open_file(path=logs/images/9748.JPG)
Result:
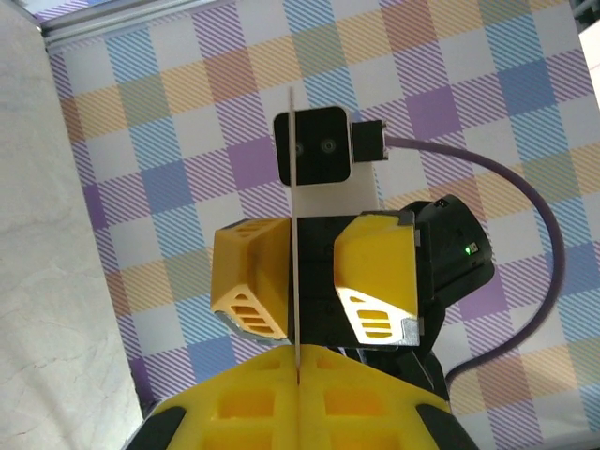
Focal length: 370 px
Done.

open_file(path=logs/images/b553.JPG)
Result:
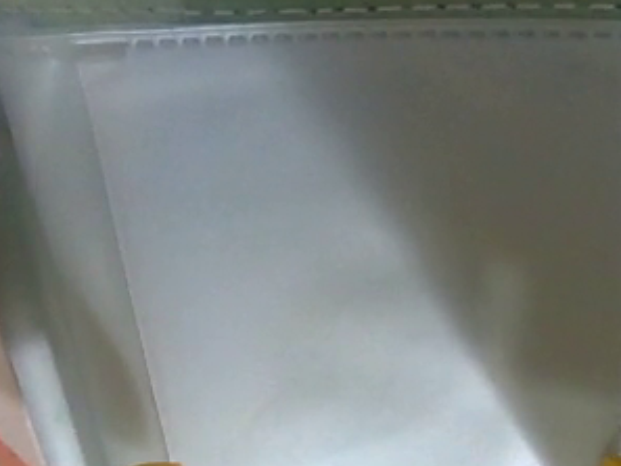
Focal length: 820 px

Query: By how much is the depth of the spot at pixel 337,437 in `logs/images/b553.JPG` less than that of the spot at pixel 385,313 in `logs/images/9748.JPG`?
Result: 3.2 cm
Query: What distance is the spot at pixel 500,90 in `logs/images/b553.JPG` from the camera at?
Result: 7.4 cm
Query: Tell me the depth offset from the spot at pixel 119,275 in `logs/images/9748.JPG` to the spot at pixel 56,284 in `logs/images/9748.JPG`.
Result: -20.7 cm
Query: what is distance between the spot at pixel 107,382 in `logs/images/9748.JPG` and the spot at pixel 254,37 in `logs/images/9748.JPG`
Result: 66.3 cm
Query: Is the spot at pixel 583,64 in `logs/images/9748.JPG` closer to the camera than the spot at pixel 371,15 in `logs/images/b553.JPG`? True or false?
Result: false
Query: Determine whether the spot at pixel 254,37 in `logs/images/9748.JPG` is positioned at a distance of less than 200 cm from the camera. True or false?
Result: true
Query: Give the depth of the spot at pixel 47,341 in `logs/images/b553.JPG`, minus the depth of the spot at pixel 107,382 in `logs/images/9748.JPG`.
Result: -47.3 cm
